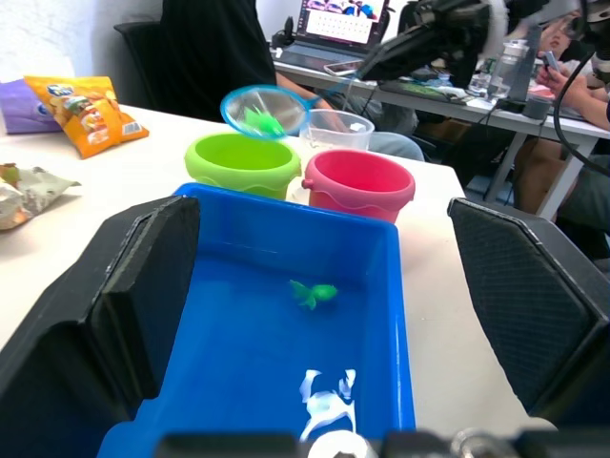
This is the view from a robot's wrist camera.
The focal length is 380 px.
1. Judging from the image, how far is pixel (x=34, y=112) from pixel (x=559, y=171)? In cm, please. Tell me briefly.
Somewhere around 144.1 cm.
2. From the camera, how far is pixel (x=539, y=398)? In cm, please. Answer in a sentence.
The depth is 6.7 cm.
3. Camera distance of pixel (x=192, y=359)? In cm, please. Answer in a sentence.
It's about 26.4 cm away.
